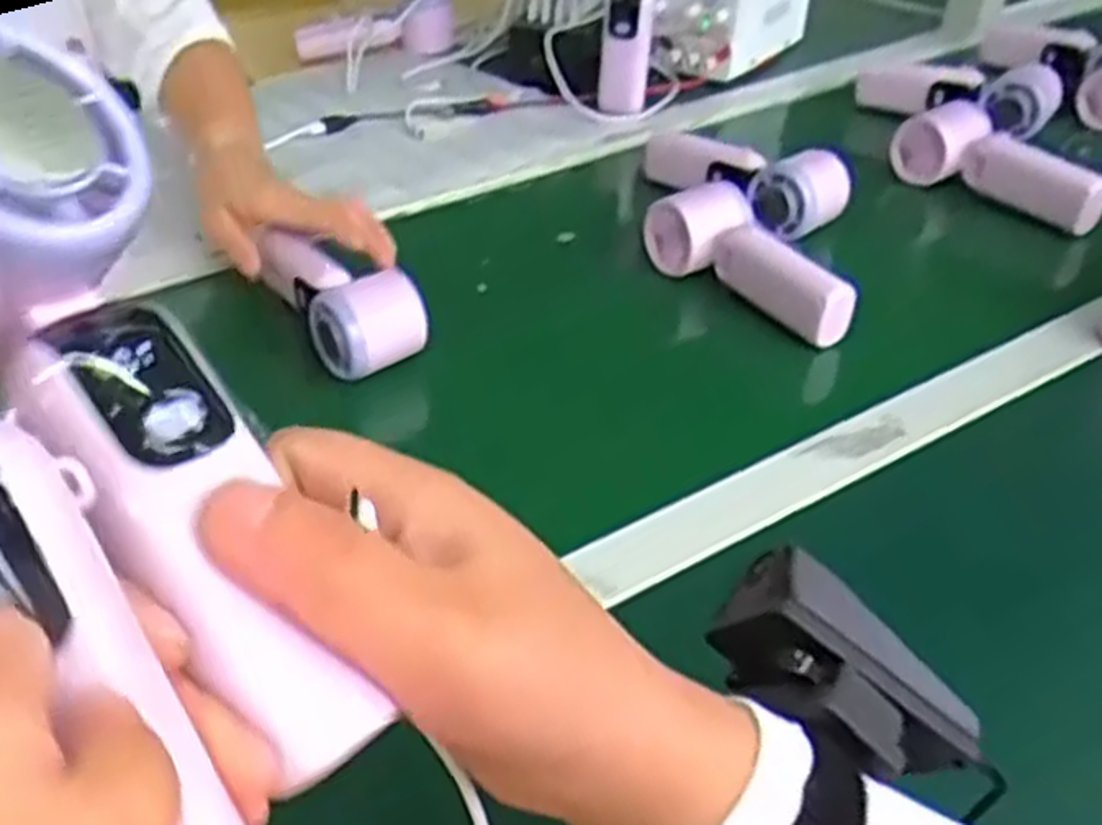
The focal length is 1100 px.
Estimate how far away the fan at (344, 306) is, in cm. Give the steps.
Edge pixels: (270, 230), (372, 375)
True size ≈ 11.6 cm
Apparent size = sqrt((372 - 270)^2 + (375 - 230)^2) = 177 px
Depth = focal length * true size / apparent size = 1100 * 11.6 / 177 = 72.1 cm
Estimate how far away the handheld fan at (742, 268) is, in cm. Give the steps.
Edge pixels: (649, 206), (856, 305)
True size ≈ 15.5 cm
Apparent size = sqrt((856 - 649)^2 + (305 - 206)^2) = 229 px
Depth = focal length * true size / apparent size = 1100 * 15.5 / 229 = 74.5 cm
